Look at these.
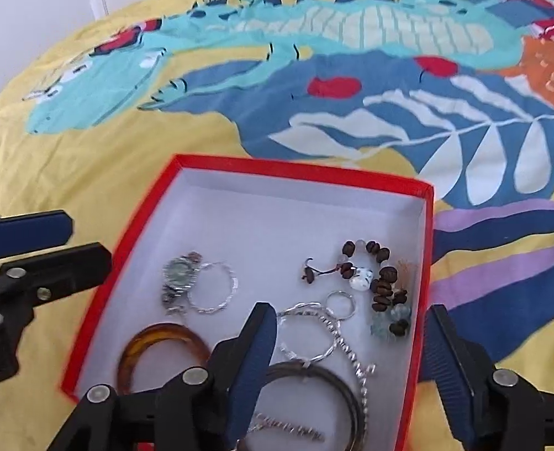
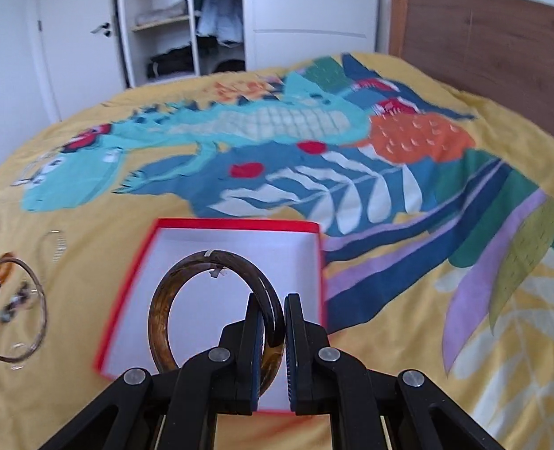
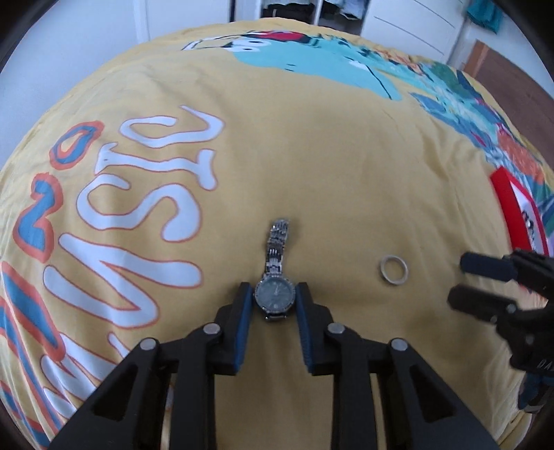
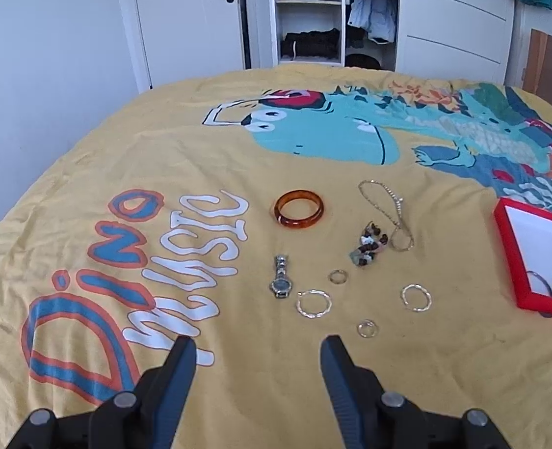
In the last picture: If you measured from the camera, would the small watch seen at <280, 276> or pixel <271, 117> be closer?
the small watch seen at <280, 276>

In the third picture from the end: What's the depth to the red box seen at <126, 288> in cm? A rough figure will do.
26 cm

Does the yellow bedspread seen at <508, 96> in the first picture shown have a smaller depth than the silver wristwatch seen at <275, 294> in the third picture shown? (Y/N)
N

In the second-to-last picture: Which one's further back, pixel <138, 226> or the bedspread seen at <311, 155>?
the bedspread seen at <311, 155>

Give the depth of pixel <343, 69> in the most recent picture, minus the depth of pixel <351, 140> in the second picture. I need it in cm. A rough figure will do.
60 cm

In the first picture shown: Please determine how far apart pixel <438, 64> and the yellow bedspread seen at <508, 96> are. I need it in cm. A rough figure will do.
10 cm

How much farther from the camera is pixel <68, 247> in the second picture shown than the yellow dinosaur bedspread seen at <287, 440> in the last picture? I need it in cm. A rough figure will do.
13 cm

